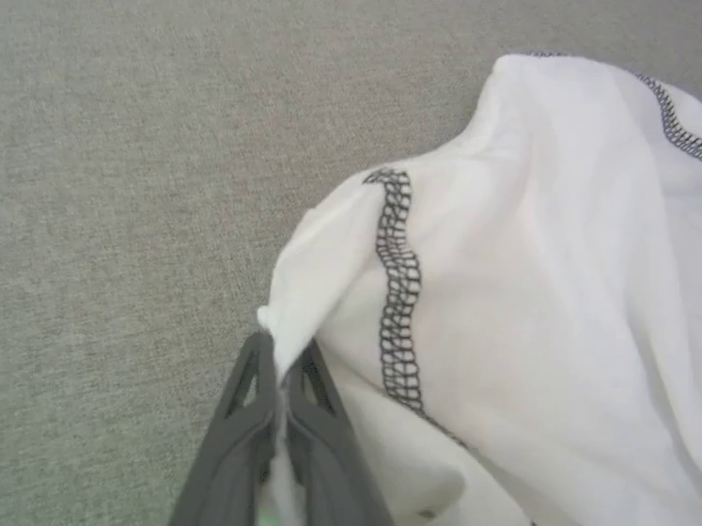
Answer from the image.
What's the camera's distance to the fabric near (541, 310)? Use a full sentence. -> The image puts the fabric near (541, 310) at a depth of 153mm.
Report the depth value at the point at (309, 106). Tell me briefly. -> Measured from the camera, the point at (309, 106) is 193mm away.
What is the Euclidean distance between the point at (155, 362) and the fabric near (541, 310)? Use a full sentence. -> The fabric near (541, 310) lies at a distance from the point at (155, 362) of about 120mm.
Determine the distance from the point at (240, 124) to the point at (637, 213). Use a full sentence. -> Measured point to point, the point at (240, 124) and the point at (637, 213) are 146mm apart.
